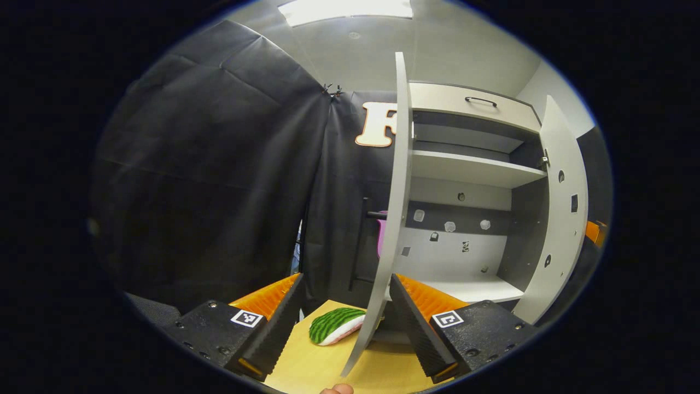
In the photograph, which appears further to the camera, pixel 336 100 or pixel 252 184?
pixel 336 100

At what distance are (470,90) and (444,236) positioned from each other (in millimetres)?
601

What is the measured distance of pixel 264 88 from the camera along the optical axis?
43.3cm

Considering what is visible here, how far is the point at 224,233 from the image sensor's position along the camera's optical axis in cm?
39.4

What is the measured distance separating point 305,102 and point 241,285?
894 mm

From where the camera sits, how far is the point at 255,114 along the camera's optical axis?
1.428 feet

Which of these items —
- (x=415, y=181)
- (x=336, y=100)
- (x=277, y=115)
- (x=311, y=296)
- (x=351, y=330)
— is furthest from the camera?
(x=336, y=100)

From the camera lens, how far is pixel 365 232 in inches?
29.35

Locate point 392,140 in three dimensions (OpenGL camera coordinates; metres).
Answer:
(0.197, 0.307, -0.747)

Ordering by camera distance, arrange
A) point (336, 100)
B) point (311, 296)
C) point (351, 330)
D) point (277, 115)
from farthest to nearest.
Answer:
point (336, 100) → point (311, 296) → point (277, 115) → point (351, 330)

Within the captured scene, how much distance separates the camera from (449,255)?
557 mm

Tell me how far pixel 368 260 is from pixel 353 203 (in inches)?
11.79

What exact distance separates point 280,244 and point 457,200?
70.5cm

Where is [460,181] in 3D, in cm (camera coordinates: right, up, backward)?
(42.7, 7.8, -57.9)

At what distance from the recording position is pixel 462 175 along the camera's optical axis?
20.07 inches

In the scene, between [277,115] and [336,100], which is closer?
[277,115]

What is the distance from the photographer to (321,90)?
2.682 feet

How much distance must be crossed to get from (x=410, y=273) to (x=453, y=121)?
636 mm

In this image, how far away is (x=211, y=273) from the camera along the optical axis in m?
0.333

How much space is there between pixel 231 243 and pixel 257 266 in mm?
150

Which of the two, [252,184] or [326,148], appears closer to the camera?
[252,184]

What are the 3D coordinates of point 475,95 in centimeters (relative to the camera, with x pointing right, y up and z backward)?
(40.0, 37.7, -34.8)

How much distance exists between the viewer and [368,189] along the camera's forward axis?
76.5cm
